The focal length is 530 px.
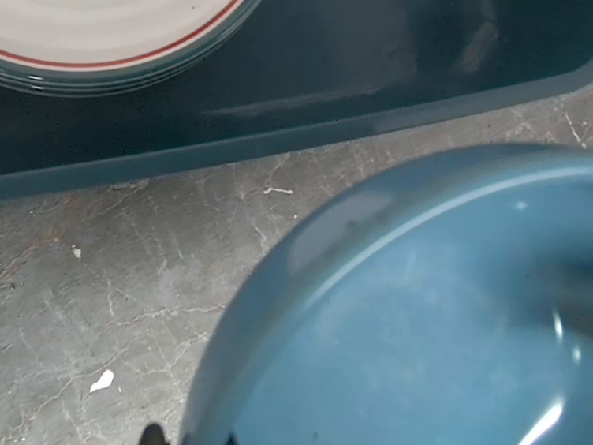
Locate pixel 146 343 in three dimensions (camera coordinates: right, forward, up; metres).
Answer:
(-0.070, 0.242, -0.051)

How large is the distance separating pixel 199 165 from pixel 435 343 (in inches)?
3.59

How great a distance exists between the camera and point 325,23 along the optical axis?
276 millimetres

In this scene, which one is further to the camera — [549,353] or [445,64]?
[445,64]

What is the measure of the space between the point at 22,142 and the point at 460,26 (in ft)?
0.788

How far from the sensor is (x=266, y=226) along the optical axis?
26.7 centimetres

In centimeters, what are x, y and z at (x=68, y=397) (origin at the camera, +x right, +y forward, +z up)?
(-10.1, 22.8, -7.1)

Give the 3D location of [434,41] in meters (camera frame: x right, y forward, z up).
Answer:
(0.073, 0.302, 0.094)

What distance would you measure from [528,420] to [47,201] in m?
0.189

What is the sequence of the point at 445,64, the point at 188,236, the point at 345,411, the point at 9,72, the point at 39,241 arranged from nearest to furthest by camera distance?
the point at 345,411
the point at 9,72
the point at 39,241
the point at 188,236
the point at 445,64

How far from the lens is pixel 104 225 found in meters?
0.234

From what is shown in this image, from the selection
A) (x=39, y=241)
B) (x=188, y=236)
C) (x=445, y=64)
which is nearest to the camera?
(x=39, y=241)

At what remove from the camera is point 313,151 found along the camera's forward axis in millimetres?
278

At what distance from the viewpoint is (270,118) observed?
260mm

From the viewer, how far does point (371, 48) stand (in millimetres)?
287

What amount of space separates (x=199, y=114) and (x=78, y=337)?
0.110 meters

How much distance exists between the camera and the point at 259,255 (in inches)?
10.43

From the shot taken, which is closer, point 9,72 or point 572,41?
point 9,72

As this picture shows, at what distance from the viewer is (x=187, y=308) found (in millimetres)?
250

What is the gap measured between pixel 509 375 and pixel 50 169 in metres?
0.134

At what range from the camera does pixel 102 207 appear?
23.4 cm

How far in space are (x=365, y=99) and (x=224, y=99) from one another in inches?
2.98
